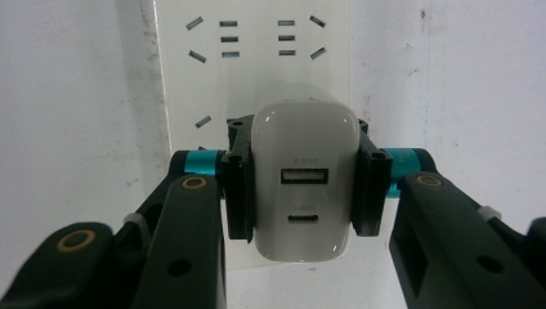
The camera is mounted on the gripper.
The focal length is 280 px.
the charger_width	3 centimetres
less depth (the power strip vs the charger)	the charger
